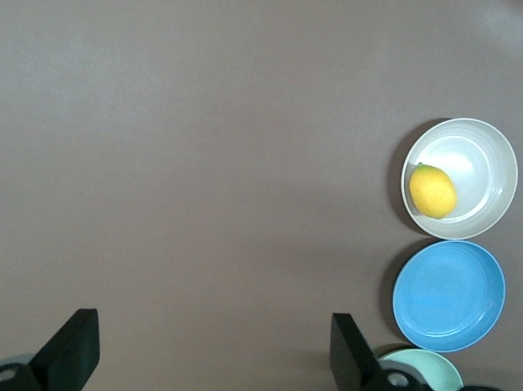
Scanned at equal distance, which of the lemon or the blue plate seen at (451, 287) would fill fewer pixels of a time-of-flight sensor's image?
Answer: The lemon
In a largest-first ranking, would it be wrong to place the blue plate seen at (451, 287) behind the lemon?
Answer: Yes
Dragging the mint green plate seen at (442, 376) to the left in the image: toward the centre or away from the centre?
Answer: Toward the centre
